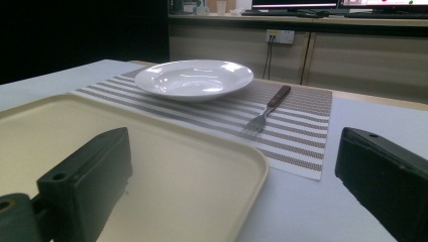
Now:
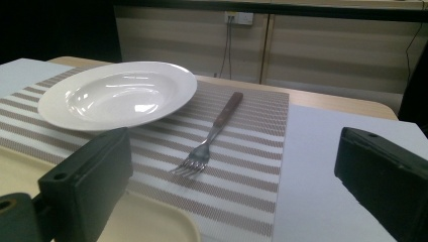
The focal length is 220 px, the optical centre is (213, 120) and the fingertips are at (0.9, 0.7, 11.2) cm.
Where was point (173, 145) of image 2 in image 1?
[235, 116]
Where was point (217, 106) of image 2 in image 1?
[268, 95]
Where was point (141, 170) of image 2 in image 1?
[213, 128]
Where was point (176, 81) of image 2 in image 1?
[235, 73]
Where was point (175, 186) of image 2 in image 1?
[240, 138]
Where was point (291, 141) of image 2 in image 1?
[335, 120]
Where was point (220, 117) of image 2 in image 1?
[273, 100]
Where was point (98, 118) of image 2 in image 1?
[176, 94]
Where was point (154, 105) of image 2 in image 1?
[218, 88]
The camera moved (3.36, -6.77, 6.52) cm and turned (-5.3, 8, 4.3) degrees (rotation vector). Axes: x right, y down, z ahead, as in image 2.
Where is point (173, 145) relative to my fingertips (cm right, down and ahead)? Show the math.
In image 1: (235, 116)
Lens distortion: small
Corrected for the turn = (235, 116) rotated by (5.3, -8, -4.3) degrees = (203, 95)
Disparity in y = 95 − 145 = -50 px
Pixels from centre = 95 − 120 = -25 px
Depth = (focal length × move down − pixels from centre × move ahead) ÷ disparity = (220 × (-6.77) − (-25) × 6.52) ÷ (-50) = (-1489.4 − (-163)) ÷ (-50) = -1326.4 ÷ (-50) = 26.5 cm
Right of the camera = (x − centre x) × depth ÷ focal length = (173 − 213) × 26.5 ÷ 220 = -4.8 cm
Down from the camera = (y − centre y) × depth ÷ focal length = (145 − 120) × 26.5 ÷ 220 = 3.0 cm
Offset = (right, down, depth) − fingertips = (-4.8, 3.0, 26.5) − (0.9, 0.7, 11.2) = (-5.7, 2.3, 15.3) cm
Between the fingers? no
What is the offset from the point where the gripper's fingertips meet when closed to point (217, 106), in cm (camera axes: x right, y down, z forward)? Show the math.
In image 1: (268, 95)
Lens distortion: small
Corrected for the turn = (268, 95) rotated by (5.3, -8, -4.3) degrees = (234, 72)
Disparity in y = 72 − 106 = -34 px
Pixels from centre = 72 − 120 = -48 px
Depth = (focal length × move down − pixels from centre × move ahead) ÷ disparity = (220 × (-6.77) − (-48) × 6.52) ÷ (-34) = (-1489.4 − (-312.96)) ÷ (-34) = -1176.44 ÷ (-34) = 34.6 cm
Right of the camera = (x − centre x) × depth ÷ focal length = (217 − 213) × 34.6 ÷ 220 = 0.6 cm
Down from the camera = (y − centre y) × depth ÷ focal length = (106 − 120) × 34.6 ÷ 220 = -2.2 cm
Offset = (right, down, depth) − fingertips = (0.6, -2.2, 34.6) − (0.9, 0.7, 11.2) = (-0.3, -2.9, 23.4) cm
Between the fingers? no
